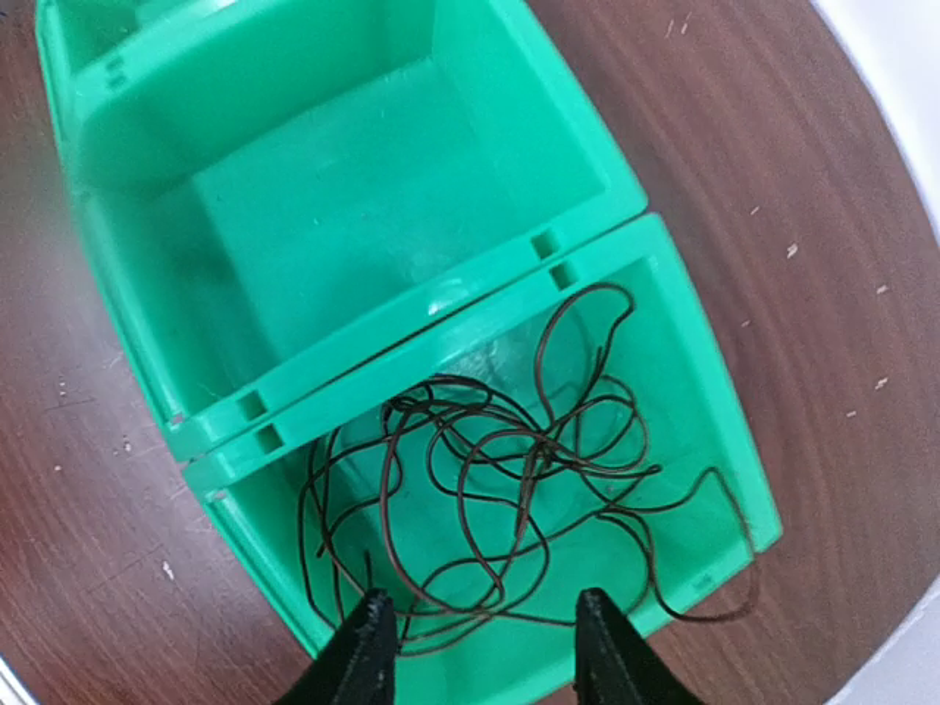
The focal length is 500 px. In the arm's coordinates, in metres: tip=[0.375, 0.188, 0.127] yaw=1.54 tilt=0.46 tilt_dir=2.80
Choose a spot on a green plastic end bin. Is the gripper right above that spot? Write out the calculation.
Green plastic end bin: at (686, 429)
Going straight down, the gripper lands at: (444, 485)
Error right in the image: about 0.078 m
Error up in the image: about 0.027 m
Image right, in the arm's axes = (cos(yaw), sin(yaw)) = (cos(1.54), sin(1.54)) = (0.031, 1.000)
Image up, in the arm's axes = (-sin(yaw), cos(yaw)) = (-1.000, 0.031)
Move = error right * image right + error up * image up = 0.078 * (0.031, 1.000) + 0.027 * (-1.000, 0.031) = (-0.025, 0.079) m
New position = tip + move = (0.375, 0.188) + (-0.025, 0.079) = (0.350, 0.267) m
Distance to move = sqrt((-0.025)^2 + 0.079^2) = 0.083 m
Lined up (within 0.02 m)? 0.083 >= 0.02, so no
